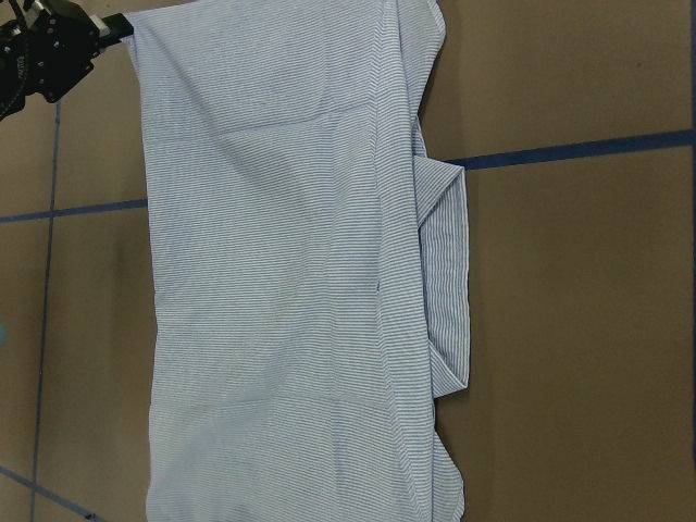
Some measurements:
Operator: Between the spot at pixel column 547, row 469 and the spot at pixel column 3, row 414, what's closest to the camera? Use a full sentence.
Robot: Depth-wise, of the spot at pixel column 547, row 469 and the spot at pixel column 3, row 414, the nearer is the spot at pixel column 547, row 469.
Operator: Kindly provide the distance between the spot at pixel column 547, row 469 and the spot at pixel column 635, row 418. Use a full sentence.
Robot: The 3D distance between the spot at pixel column 547, row 469 and the spot at pixel column 635, row 418 comes to 67mm.
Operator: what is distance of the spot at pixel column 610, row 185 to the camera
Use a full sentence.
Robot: The spot at pixel column 610, row 185 lies at roughly 330mm from the camera.
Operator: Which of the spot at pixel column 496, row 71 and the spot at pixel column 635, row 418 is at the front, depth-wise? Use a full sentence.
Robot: Out of the spot at pixel column 496, row 71 and the spot at pixel column 635, row 418, closest to the camera is the spot at pixel column 635, row 418.
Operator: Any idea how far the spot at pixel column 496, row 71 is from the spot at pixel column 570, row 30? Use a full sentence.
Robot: The vector from the spot at pixel column 496, row 71 to the spot at pixel column 570, row 30 has a length of 55mm.
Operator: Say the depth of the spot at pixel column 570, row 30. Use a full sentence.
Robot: Measured from the camera, the spot at pixel column 570, row 30 is 352mm away.
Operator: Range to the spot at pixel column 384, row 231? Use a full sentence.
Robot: Seen from the camera, the spot at pixel column 384, row 231 lies at a depth of 411mm.
